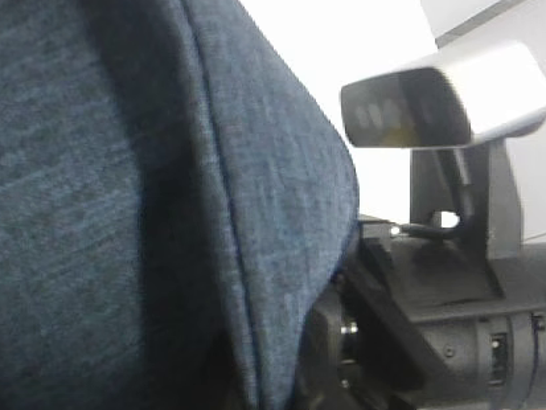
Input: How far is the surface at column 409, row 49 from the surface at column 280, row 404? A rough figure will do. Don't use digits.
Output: sixty centimetres
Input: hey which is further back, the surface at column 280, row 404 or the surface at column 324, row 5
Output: the surface at column 324, row 5
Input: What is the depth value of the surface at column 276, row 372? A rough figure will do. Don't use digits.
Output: nine centimetres
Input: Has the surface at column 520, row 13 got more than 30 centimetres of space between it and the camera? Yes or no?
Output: yes
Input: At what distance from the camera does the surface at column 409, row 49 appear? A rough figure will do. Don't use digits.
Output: sixty-five centimetres
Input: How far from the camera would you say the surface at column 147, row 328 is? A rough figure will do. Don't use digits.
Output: eleven centimetres
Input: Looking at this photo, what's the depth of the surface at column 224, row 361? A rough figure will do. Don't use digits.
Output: ten centimetres
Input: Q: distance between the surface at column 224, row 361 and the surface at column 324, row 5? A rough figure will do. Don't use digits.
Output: fifty-one centimetres
